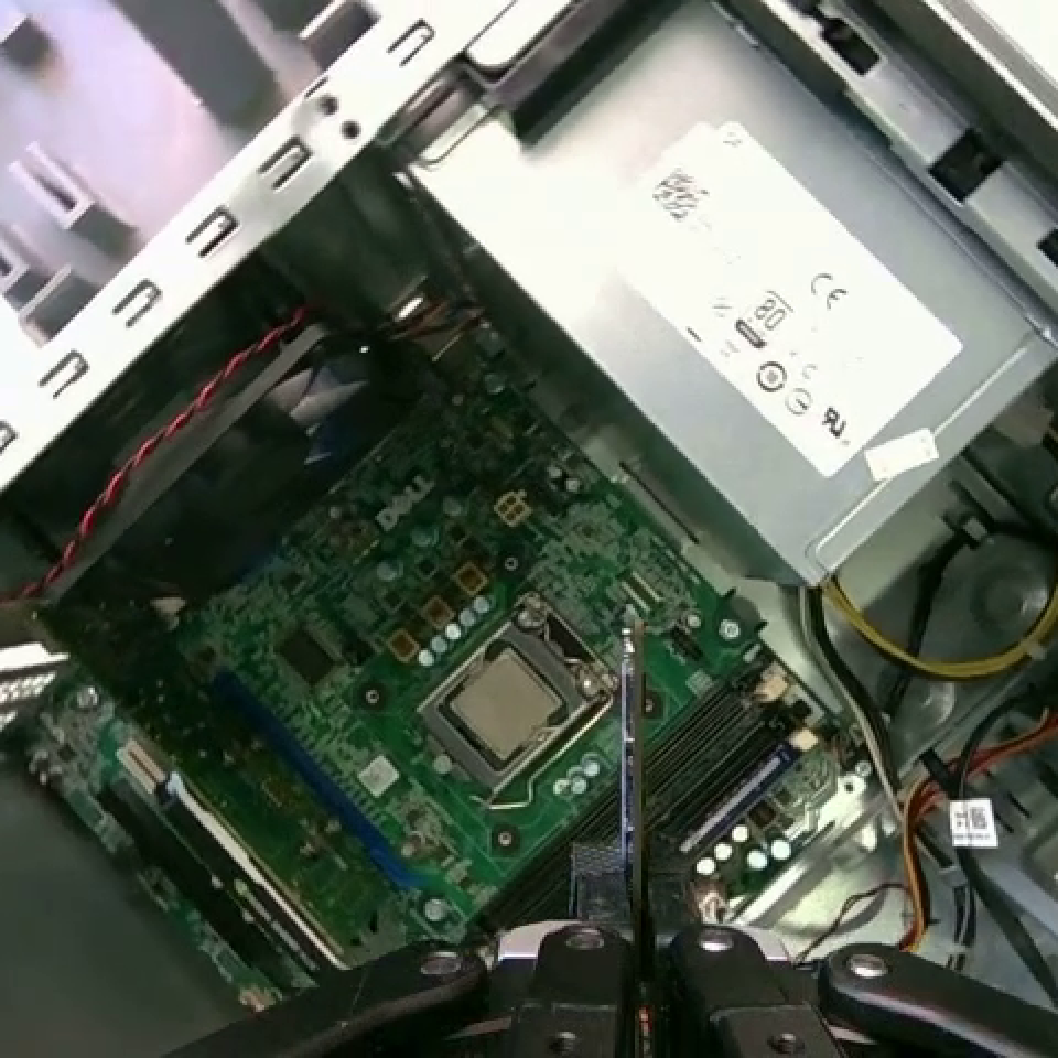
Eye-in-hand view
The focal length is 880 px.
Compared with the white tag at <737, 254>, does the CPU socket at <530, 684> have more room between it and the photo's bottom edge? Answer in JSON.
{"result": "no"}
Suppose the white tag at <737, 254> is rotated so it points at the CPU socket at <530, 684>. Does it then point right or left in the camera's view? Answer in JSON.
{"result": "left"}
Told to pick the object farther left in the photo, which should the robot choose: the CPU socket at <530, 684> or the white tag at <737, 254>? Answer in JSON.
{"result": "the CPU socket"}
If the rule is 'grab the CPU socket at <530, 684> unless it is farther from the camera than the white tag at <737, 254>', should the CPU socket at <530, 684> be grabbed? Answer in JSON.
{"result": "no"}
